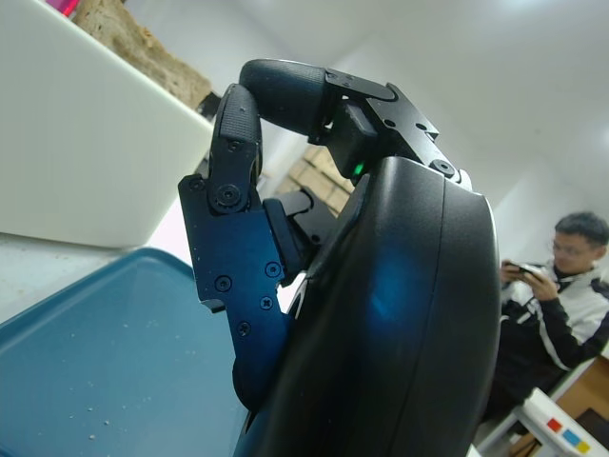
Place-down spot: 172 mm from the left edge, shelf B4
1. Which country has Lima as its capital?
Lima is the capital of Peru.
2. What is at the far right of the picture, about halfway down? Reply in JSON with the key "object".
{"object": "person"}
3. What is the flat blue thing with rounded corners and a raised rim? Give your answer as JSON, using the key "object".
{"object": "tray"}
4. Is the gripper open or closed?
The gripper looks closed, with its fingertips touching.
5. In terms of distance from the camera, does point [139, 60] exceed the tray at [87, 372]? Write 1 for yes and 0 for no.
1
6. I'm checking: point [196, 425] further than 50 cm from the camera? Write 1 for yes and 0 for no.
0
7. Point [25, 301] is less than 34 cm from camera, true? Write 1 for yes and 0 for no.
1
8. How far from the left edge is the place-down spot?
172 mm
